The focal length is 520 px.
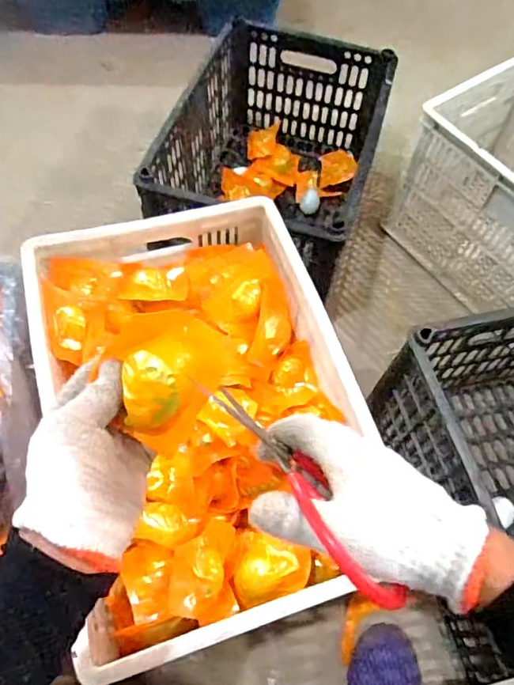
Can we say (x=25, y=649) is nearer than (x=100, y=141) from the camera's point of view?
Yes

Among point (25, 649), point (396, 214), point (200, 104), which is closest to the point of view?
point (25, 649)

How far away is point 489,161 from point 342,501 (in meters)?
0.626

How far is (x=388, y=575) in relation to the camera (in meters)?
0.290

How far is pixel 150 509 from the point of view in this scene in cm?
54.8

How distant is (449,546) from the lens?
0.287m

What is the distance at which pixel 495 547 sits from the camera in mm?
287

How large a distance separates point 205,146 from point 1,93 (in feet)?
1.906

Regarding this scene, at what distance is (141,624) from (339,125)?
925 millimetres

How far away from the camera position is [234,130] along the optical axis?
1.096 metres

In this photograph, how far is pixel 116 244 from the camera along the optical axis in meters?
0.659

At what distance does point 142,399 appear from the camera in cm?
33.4

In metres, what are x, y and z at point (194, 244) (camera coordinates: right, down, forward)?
(-0.083, -0.128, 0.689)

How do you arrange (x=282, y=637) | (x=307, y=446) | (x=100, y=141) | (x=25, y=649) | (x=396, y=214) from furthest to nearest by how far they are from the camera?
(x=100, y=141) → (x=396, y=214) → (x=282, y=637) → (x=307, y=446) → (x=25, y=649)

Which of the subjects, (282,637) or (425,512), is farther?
(282,637)

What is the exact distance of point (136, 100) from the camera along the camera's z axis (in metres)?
1.172

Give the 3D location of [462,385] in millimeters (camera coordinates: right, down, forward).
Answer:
(318, 67, 810)

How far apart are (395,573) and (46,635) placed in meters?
0.197

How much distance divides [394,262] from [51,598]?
2.694 feet

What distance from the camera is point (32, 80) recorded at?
120.6 cm

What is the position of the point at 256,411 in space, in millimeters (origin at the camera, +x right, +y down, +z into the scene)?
(0, 77, 586)

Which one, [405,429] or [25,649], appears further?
[405,429]

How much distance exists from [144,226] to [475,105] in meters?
0.612
